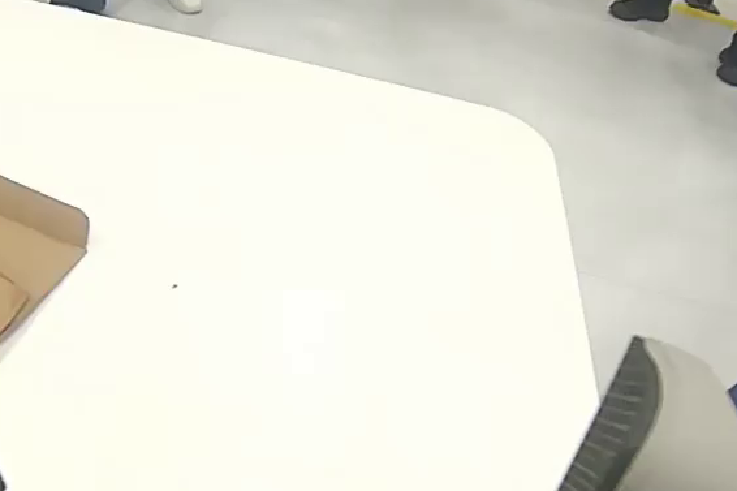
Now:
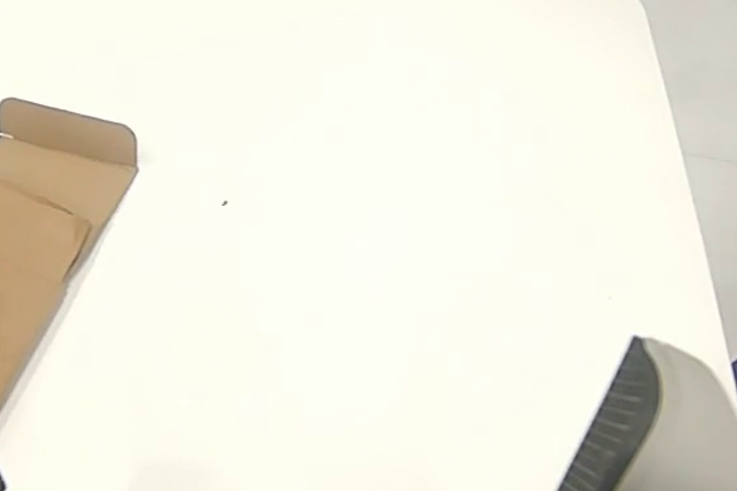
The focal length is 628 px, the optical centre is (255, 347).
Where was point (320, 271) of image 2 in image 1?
[247, 356]
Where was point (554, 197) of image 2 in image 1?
[458, 308]
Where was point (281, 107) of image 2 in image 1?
[225, 204]
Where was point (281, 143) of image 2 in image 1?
[222, 236]
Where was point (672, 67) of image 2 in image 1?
[583, 198]
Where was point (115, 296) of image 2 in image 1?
[53, 361]
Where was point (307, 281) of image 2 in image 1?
[234, 364]
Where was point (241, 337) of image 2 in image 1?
[168, 411]
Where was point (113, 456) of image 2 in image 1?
out of view
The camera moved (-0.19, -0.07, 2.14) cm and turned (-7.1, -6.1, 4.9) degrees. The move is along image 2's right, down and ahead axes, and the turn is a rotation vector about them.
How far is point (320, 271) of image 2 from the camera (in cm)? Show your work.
In image 1: (247, 356)
Lens distortion: small
Without the rotation = (247, 356) rotated by (7.1, 6.1, -4.9) degrees = (312, 276)
Disparity in x = 312 - 320 = -8 px, too small to triangulate
Depth by eye ≈ 28.2 cm
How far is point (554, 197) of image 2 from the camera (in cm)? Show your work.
In image 1: (458, 308)
Lens distortion: small
Without the rotation = (458, 308) rotated by (7.1, 6.1, -4.9) degrees = (531, 204)
Disparity in x = 531 - 554 = -23 px
Pixels from centre = 531 - 255 = 276 px
Depth = (focal length · move right - pixels from centre · move ahead) / disparity = (628 · (-0.19) - 276 · 2.14) / (-23) = (-119.32 - 590.64) / (-23) = -709.96 / (-23) = 30.9 cm
